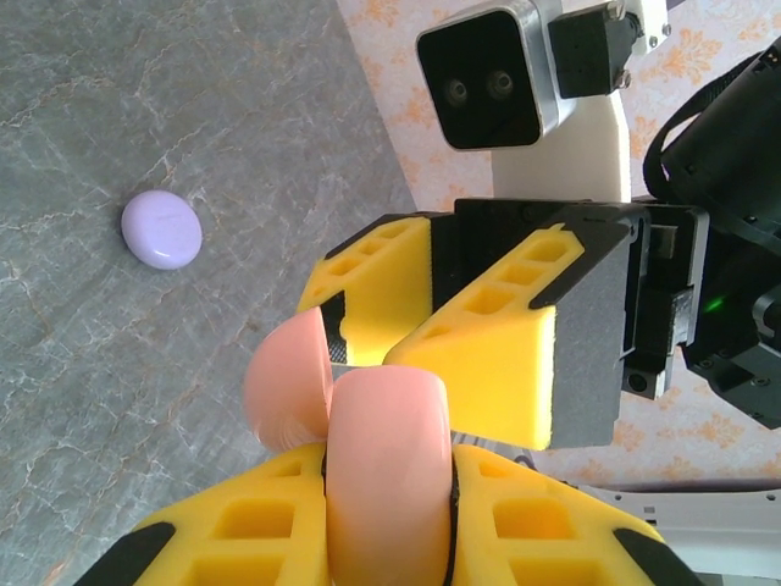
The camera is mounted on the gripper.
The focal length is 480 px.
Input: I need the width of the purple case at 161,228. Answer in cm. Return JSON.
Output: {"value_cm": 4.7}
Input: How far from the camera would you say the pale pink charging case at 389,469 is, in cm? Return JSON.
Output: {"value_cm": 7.0}
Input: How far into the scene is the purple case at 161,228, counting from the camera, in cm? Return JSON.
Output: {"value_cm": 28.6}
